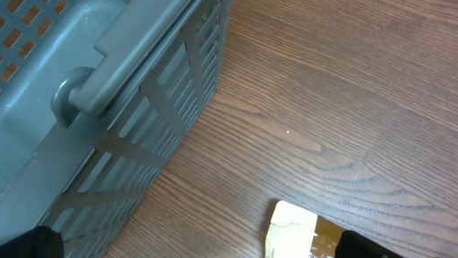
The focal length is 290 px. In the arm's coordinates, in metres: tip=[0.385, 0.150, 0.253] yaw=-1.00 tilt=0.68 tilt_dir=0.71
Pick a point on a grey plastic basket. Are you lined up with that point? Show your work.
Grey plastic basket: at (26, 66)
Where the gripper would land if lowered vertically: (218, 216)
Offset right in the image ≈ -0.251 m
Offset up in the image ≈ 0.191 m
Image right, in the arm's axes = (cos(yaw), sin(yaw)) = (cos(-1.00), sin(-1.00)) = (0.540, -0.841)
Image up, in the arm's axes = (-sin(yaw), cos(yaw)) = (0.841, 0.540)
Move = offset right × image right + offset up × image up = -0.251 × (0.540, -0.841) + 0.191 × (0.841, 0.540) = (0.025, 0.314) m
Target = tip + move = (0.385, 0.150) + (0.025, 0.314) = (0.410, 0.464) m
Distance to move = √(0.025² + 0.314²) = 0.315 m
Lined up (within 0.02 m)? 0.315 ≥ 0.02, so no
